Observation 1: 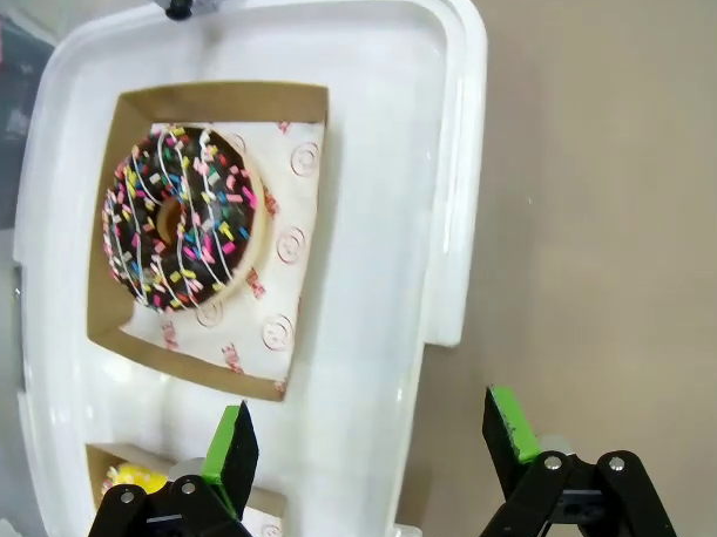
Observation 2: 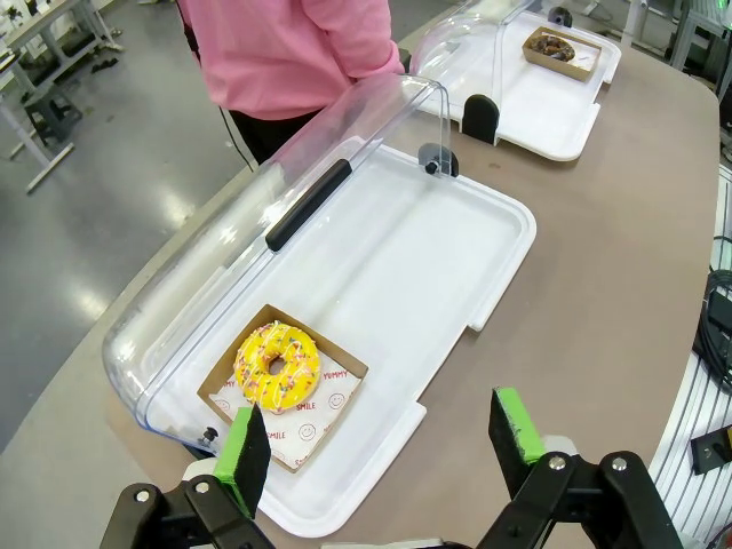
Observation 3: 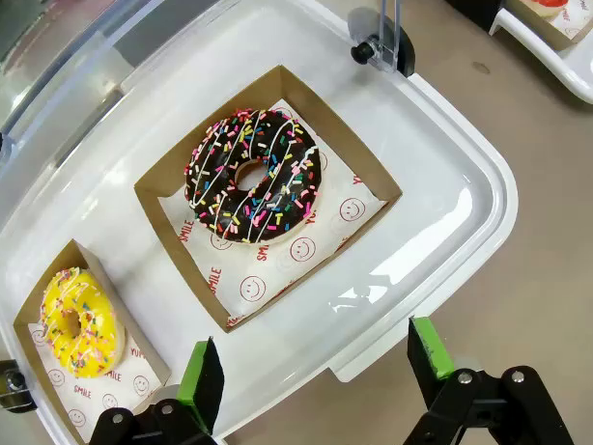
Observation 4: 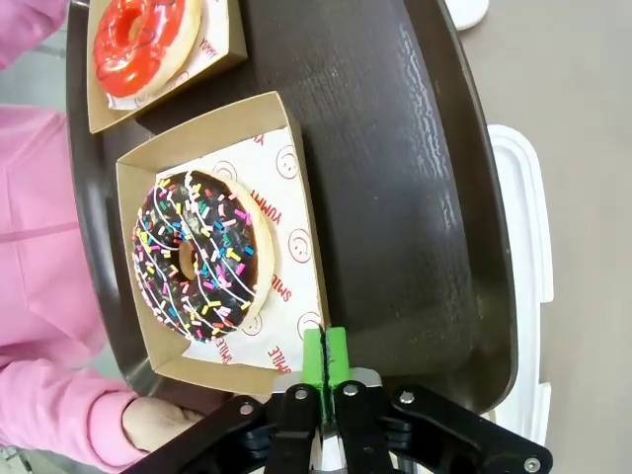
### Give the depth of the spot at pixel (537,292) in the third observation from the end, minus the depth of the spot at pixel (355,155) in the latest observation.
28.7 cm.

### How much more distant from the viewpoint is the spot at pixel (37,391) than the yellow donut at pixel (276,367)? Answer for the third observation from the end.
101.1 cm.

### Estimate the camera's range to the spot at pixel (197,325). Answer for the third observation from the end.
29.3 cm.

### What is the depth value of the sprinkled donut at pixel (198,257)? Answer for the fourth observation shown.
17.4 cm.

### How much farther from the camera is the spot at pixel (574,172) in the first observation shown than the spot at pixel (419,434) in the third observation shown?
12.1 cm.

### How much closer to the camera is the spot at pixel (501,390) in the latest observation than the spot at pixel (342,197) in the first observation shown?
5.7 cm.

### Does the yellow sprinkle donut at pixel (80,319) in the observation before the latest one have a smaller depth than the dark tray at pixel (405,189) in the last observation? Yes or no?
No.

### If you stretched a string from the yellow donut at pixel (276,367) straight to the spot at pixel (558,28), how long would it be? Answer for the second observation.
86.1 cm.

